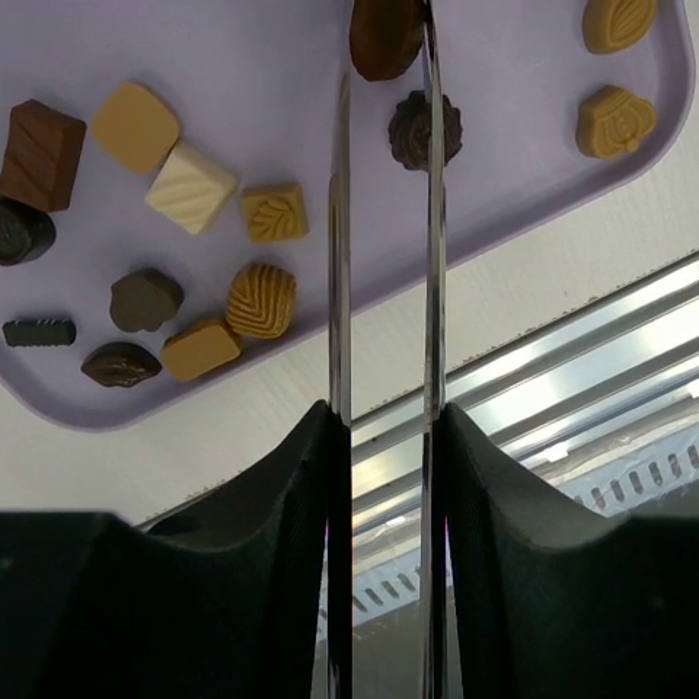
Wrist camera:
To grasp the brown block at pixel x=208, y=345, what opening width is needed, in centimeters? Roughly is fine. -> 2 cm.
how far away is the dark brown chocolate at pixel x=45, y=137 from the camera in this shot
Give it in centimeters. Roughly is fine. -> 20 cm.
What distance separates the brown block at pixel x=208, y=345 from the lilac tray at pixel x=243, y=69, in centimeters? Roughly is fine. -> 11 cm.
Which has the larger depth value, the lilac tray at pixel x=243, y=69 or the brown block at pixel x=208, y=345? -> The brown block.
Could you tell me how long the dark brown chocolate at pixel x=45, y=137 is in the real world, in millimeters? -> 35 mm.
